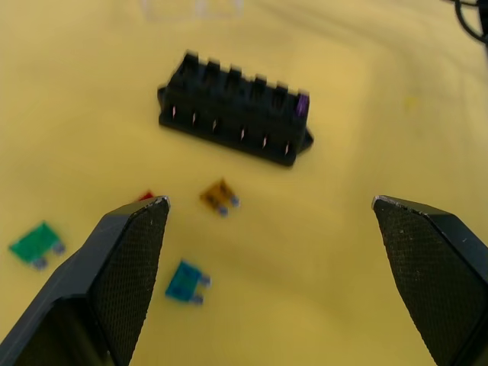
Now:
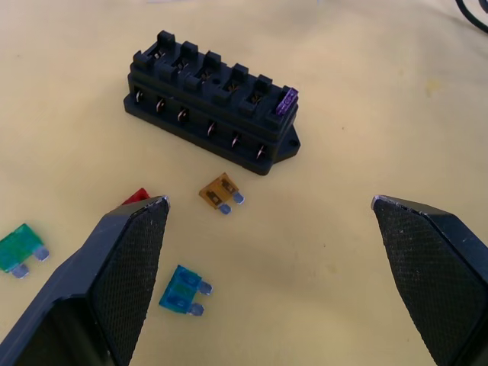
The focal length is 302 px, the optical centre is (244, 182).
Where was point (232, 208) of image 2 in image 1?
[230, 210]
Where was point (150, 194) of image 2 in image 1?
[155, 194]
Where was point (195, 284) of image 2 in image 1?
[196, 278]
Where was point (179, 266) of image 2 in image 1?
[182, 261]
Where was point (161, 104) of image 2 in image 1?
moved
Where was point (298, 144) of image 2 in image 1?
moved
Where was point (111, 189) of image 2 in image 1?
[119, 191]
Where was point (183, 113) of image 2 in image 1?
moved
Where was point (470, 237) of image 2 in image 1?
on the gripper
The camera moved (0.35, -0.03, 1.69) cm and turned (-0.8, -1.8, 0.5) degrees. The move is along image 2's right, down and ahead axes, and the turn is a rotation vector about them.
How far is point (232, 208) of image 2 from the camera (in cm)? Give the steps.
In image 1: (230, 210)
Lens distortion: small
With the camera's turn undone = (230, 210) rotated by (0.8, 1.8, -0.5) degrees = (240, 206)
Parallax in x = 240 − 232 = 8 px, too small to triangulate
Depth by eye ≈ 16.1 cm
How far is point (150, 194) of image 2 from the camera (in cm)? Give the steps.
In image 1: (155, 194)
Lens distortion: small
With the camera's turn undone = (155, 194) rotated by (0.8, 1.8, -0.5) degrees = (165, 190)
Parallax in x = 165 − 150 = 15 px
Pixels from centre = 165 − 244 = -79 px
Depth = (focal length × move right − pixels from centre × move ahead) / parallax = (302 × 0.35 − (-79) × 1.69) / 15 = (105.7 − (-133.51)) / 15 = 239.21 / 15 = 15.9 cm
